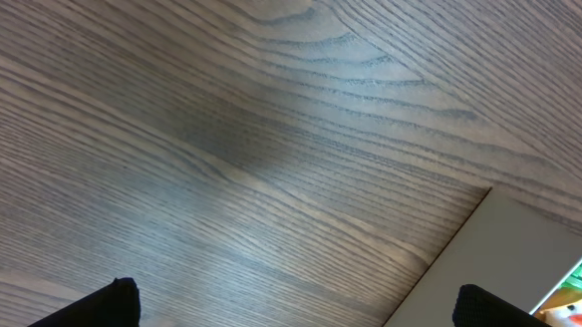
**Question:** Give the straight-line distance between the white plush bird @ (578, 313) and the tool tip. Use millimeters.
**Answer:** 314 mm

